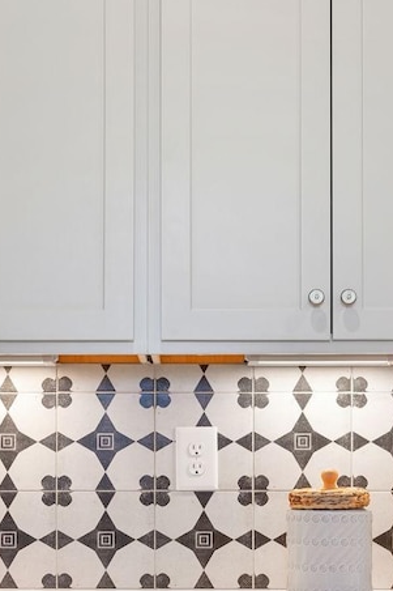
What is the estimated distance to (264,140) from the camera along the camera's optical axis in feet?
7.13

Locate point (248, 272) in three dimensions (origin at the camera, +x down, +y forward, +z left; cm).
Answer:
(-4, 215, -10)

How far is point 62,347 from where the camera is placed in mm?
2138

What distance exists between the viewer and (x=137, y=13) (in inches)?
86.2

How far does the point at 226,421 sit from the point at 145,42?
0.81 m

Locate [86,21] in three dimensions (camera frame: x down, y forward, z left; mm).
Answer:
(-522, 2179, 211)

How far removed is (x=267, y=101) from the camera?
218 centimetres

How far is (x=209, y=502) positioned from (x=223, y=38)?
963mm

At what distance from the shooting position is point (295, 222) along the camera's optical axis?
85.2 inches

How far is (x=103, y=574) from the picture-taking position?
7.77 ft

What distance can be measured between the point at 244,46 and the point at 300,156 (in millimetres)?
235

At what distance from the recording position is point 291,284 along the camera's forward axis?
2154 millimetres

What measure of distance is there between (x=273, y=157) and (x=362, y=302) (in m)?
0.33

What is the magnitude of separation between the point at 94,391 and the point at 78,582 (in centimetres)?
42

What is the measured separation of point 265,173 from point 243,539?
79cm

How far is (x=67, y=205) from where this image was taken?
2.15m

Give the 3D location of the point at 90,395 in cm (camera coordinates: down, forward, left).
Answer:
(22, 242, 23)

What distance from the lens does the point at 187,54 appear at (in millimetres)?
2179
